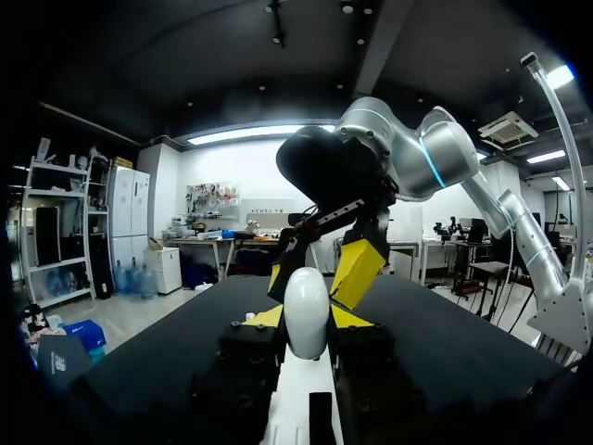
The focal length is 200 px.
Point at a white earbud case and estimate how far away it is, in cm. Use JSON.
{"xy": [306, 311], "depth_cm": 9.0}
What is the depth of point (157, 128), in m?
2.616
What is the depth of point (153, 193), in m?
2.573
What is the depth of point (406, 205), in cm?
310.9
